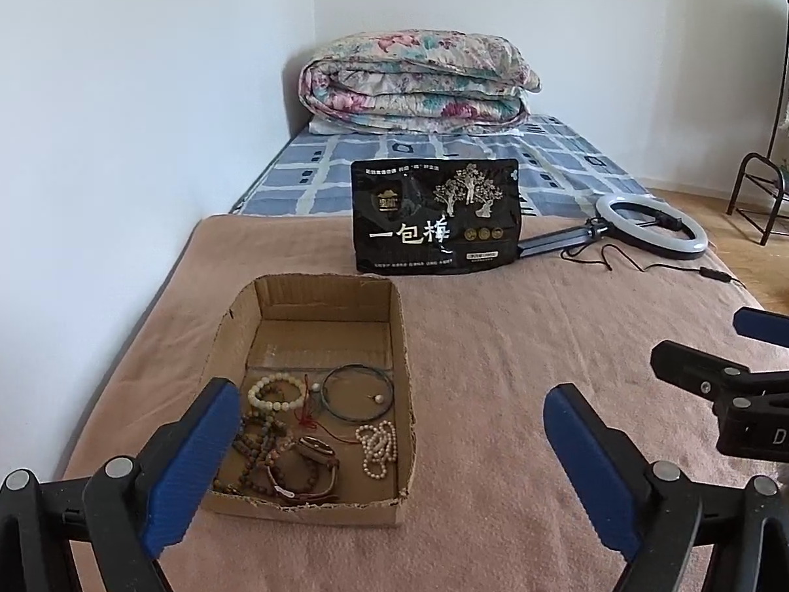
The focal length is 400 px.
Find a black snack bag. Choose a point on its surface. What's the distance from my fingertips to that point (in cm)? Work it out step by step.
Where the fingertips would meet: at (387, 378), depth ≈ 13.1 cm
Black snack bag: at (438, 218), depth ≈ 54.1 cm
Ahead = object depth - fingertip depth = 54.1 - 13.1 = 41.0 cm
Right of the fingertips ≈ 6.8 cm
Down from the fingertips ≈ -10.9 cm
Distance = √(ahead² + right² + down²) = √(41.0² + 6.8² + (-10.9)²) = 43.0 cm
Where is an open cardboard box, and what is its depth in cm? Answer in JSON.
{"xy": [402, 365], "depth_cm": 35.4}
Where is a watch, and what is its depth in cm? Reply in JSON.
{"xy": [318, 450], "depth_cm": 29.9}
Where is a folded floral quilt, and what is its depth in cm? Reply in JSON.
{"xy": [417, 80], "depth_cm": 112.1}
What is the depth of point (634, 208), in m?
0.770
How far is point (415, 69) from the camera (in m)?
1.086
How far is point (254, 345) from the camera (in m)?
0.425
